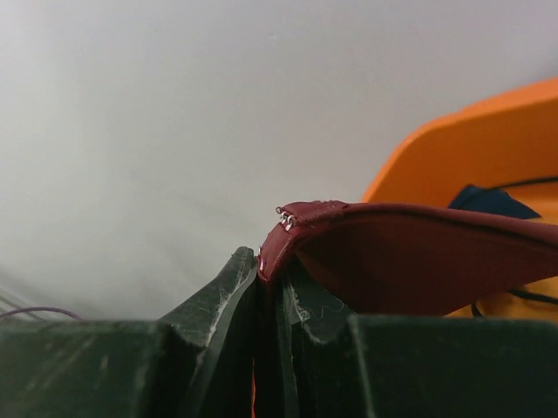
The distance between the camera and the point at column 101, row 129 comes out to 53.2cm.
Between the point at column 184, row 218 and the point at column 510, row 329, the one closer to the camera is the point at column 510, row 329.
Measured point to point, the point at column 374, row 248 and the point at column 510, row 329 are 9.7cm apart.
